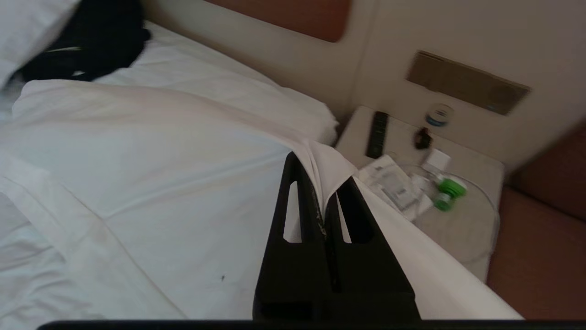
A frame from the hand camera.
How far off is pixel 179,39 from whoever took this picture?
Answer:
1021 millimeters
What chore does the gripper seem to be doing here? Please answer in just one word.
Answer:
Bedmaking
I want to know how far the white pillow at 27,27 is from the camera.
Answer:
720 millimeters
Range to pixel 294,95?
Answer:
911 millimeters
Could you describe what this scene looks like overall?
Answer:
A black gripper is pinching a piece of white fabric above a bed covered in white linens. Beside the bed is a pale nightstand holding a dark remote, a white charger with a cable, a small green-and-white item and a few other small things. A black bag or piece of dark fabric sits at the upper left, and reddish-brown panels can be seen on the wall and at the right.
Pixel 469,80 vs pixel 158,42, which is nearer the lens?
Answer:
pixel 469,80
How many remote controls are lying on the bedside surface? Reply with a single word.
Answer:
One
